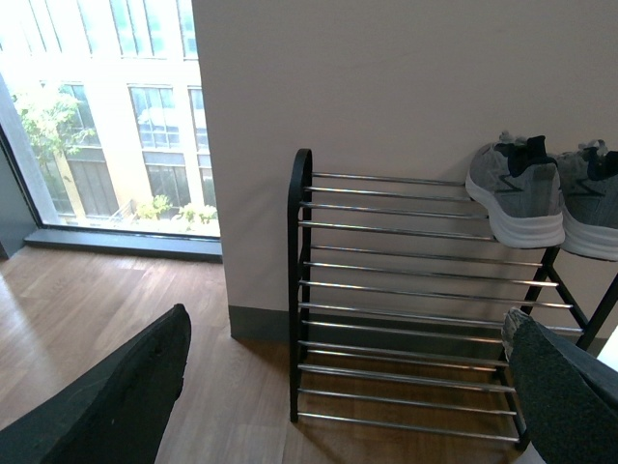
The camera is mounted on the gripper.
From the wrist camera view, is the sneakers at [517, 188] on the gripper's left side?
a) No
b) Yes

a)

After a 80 cm push forward along its pointing axis, is the end effector still shy of the sneakers at [517, 188]?
a) Yes
b) No

b)

